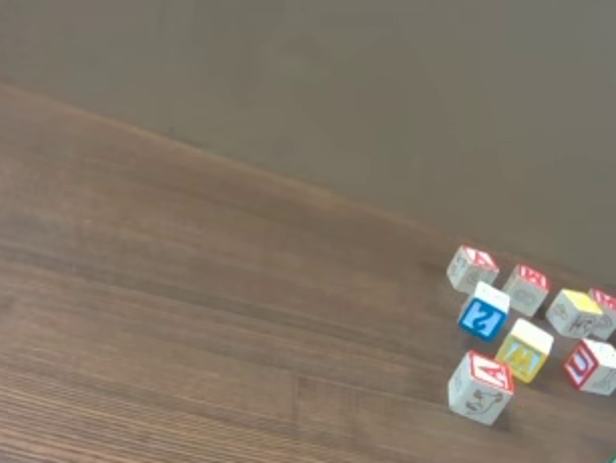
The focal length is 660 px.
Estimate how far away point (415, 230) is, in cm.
63.4
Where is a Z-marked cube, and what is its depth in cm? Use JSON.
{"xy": [480, 387], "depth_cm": 40.7}
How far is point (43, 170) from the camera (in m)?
0.467
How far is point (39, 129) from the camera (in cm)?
51.4
